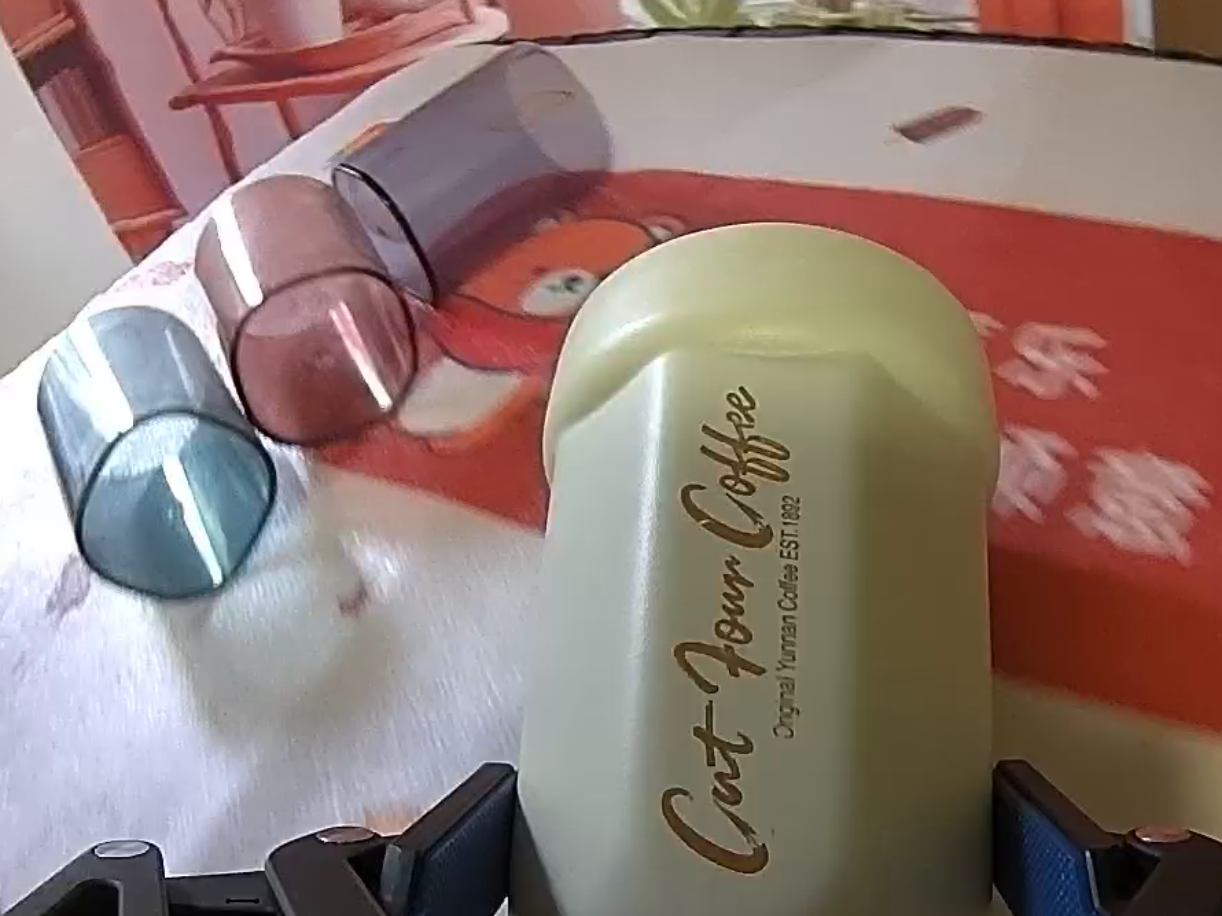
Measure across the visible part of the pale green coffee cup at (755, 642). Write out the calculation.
True span: about 5.8 cm
Edges: (533, 637), (991, 648)
Span in pixels = sqrt((991 - 533)^2 + (648 - 637)^2) = 458 px
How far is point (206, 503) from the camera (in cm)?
25.9
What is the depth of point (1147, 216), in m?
0.299
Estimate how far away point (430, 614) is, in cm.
24.7
